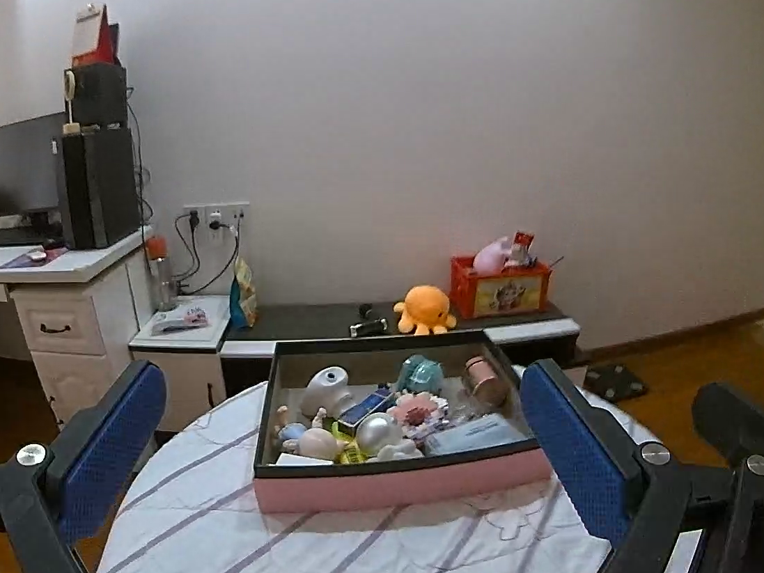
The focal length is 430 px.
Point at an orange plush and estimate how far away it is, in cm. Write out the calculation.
Location: (425, 309)
Opposite edges: (400, 315), (449, 306)
Apparent span = √((449 - 400)² + (315 - 306)²) = 50 px
Actual span ≈ 15.9 cm
Distance = focal length · actual span / apparent span = 430 · 15.9 / 50 = 136.7 cm
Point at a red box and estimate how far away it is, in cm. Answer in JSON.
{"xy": [517, 290], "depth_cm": 140.1}
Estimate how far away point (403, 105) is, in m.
1.457
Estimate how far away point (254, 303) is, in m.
1.482
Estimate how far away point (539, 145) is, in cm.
150.8
